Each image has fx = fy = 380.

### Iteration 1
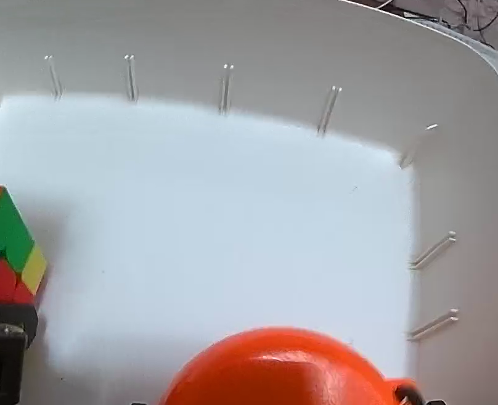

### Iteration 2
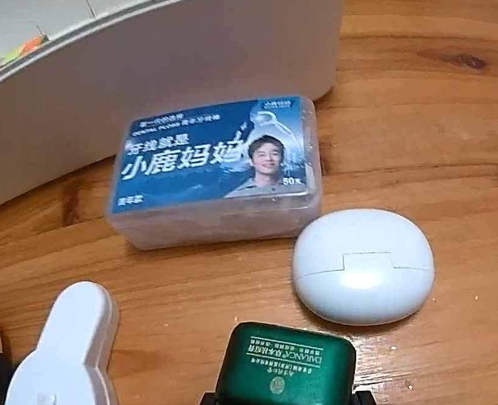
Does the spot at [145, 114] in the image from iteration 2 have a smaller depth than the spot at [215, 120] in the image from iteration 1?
Yes
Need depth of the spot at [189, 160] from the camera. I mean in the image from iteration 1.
Approx. 20.1 cm
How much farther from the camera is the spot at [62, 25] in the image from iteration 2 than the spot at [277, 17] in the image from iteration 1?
16.1 cm
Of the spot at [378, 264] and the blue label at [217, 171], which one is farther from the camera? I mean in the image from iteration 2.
The blue label at [217, 171]
